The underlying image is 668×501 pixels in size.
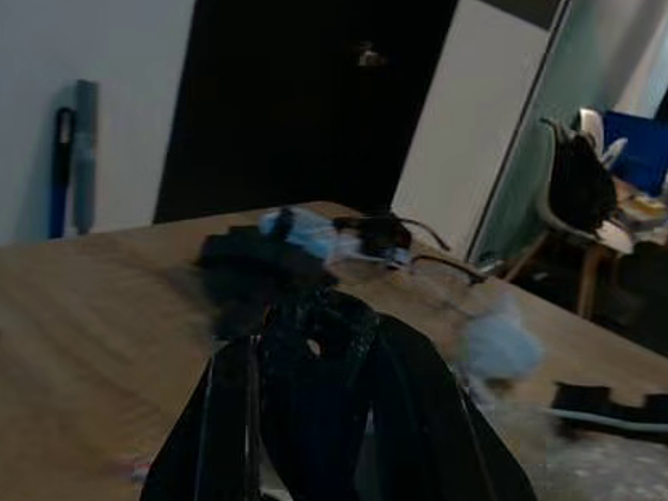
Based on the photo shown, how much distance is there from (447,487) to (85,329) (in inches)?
13.28

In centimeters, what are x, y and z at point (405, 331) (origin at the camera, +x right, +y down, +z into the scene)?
(1.0, 1.2, 9.6)

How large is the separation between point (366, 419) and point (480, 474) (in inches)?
0.92

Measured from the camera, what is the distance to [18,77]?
759mm

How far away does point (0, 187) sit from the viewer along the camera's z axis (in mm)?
796

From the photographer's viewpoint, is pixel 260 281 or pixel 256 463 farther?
pixel 260 281

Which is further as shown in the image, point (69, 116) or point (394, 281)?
point (69, 116)

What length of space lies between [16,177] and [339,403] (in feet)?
2.740

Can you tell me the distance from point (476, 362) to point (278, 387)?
391 millimetres

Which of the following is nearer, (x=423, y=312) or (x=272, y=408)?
(x=272, y=408)

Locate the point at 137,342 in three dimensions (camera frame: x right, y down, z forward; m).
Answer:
(-0.115, 0.054, 0.372)

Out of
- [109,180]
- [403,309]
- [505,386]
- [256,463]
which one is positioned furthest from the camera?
[109,180]

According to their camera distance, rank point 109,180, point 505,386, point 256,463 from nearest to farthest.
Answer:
point 256,463
point 505,386
point 109,180

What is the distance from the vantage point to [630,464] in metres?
0.287

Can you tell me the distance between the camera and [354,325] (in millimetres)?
95

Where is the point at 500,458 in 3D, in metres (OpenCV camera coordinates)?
(0.019, 0.024, 0.077)

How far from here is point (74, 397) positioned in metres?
0.310

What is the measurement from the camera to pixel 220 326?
0.413 m

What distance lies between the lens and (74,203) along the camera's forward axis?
0.843 meters

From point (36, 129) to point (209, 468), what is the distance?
0.842m

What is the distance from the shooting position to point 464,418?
79 millimetres

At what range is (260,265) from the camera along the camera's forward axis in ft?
1.521

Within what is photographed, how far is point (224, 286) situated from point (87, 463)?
0.692ft
